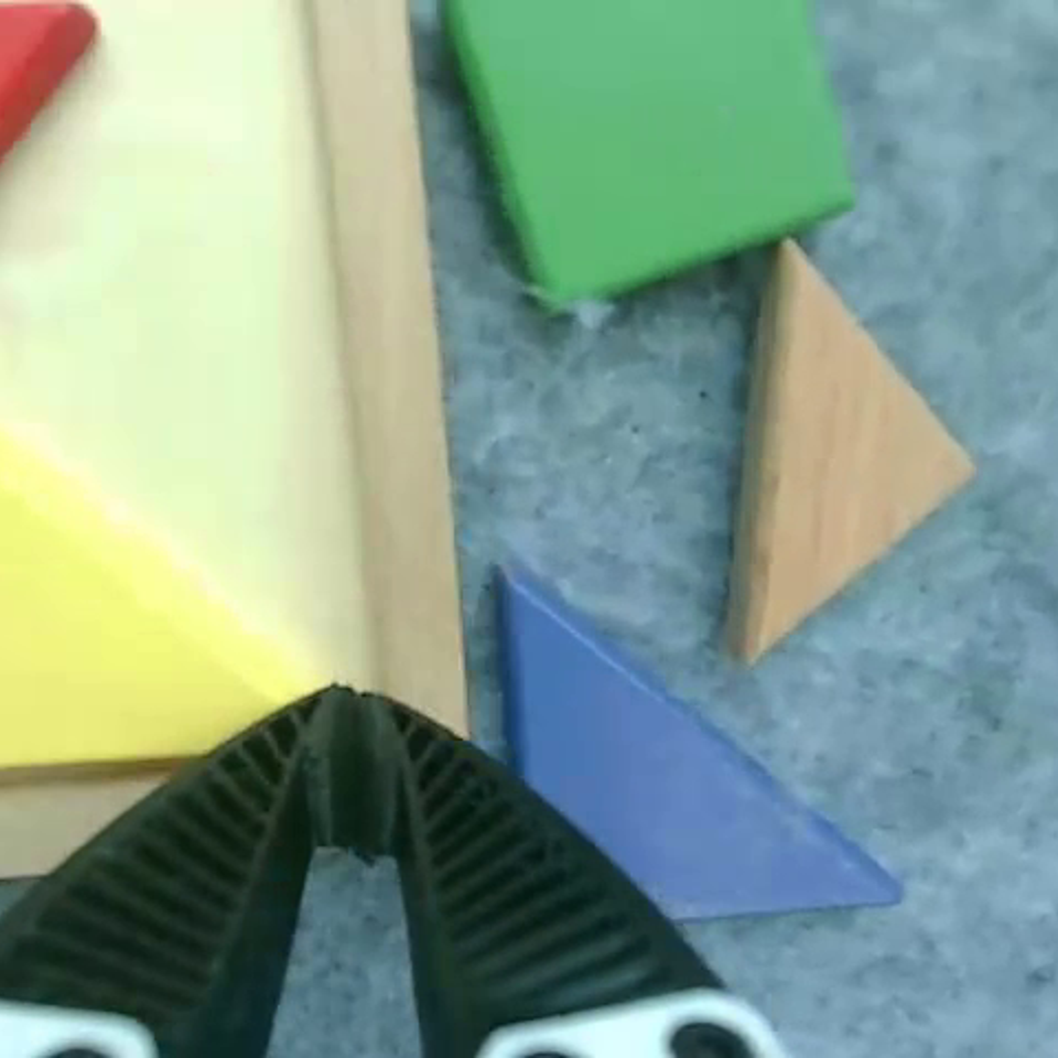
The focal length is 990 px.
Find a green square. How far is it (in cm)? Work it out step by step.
Location: (660, 133)
Endpoints: (495, 158), (818, 60)
Size in the image = √((818 - 495)² + (158 - 60)²) = 338 px
Physical size ≈ 3.4 cm
Depth = focal length · physical size / size in the image = 990 · 3.4 / 338 = 10.0 cm
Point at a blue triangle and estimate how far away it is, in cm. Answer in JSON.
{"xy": [699, 825], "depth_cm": 11.9}
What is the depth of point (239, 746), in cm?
10.6
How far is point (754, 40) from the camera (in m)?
0.103
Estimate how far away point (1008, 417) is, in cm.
11.2
